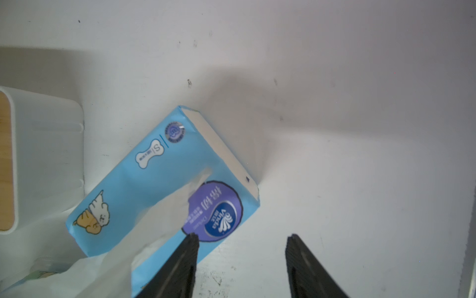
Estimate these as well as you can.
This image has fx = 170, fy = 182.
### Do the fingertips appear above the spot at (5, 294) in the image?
Yes.

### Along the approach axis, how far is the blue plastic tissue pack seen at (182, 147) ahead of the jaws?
1.8 inches.

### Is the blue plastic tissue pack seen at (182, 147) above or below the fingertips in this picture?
The blue plastic tissue pack seen at (182, 147) appears above the fingertips in the picture.

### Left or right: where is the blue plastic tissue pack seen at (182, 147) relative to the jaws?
The blue plastic tissue pack seen at (182, 147)? left.

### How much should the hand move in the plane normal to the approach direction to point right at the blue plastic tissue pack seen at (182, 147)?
It's 1.6 inches to the left and 1.4 inches up in the gripper's frame.

